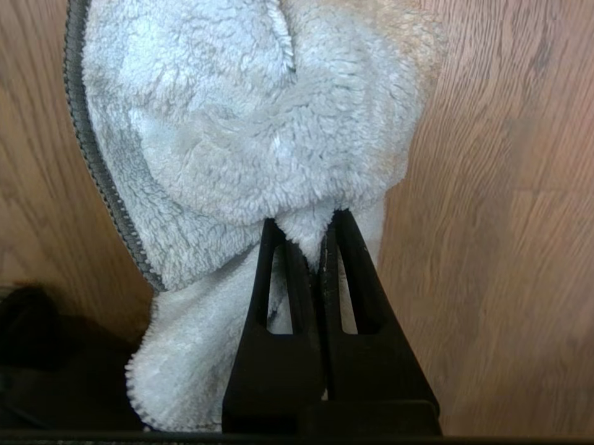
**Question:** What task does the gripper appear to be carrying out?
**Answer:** It seems to be grasping a fluffy cloth, perhaps to pick it up or fold it.

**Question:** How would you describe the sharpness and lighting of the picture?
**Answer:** Slightly soft, with uneven lighting

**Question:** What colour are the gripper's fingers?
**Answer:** The gripper's fingers are black.

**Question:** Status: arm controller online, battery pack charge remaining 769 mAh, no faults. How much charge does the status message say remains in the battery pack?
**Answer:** The battery pack has 769 mAh remaining.

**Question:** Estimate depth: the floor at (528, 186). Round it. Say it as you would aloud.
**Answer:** forty-six centimetres

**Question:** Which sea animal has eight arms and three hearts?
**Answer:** An octopus

